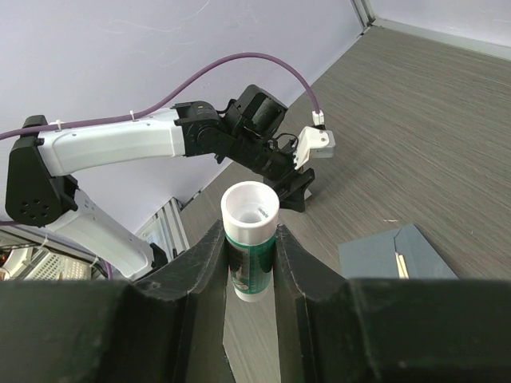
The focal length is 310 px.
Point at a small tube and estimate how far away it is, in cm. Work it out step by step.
Pixel: (251, 203)
Edges: (227, 241), (274, 241)
Apparent size = 274 - 227 = 47 px
Real size: about 1.7 cm
Distance = focal length * real size / apparent size = 310 * 1.7 / 47 = 11.2 cm
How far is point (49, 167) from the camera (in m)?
0.401
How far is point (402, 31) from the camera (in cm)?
71.2
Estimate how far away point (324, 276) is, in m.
0.082
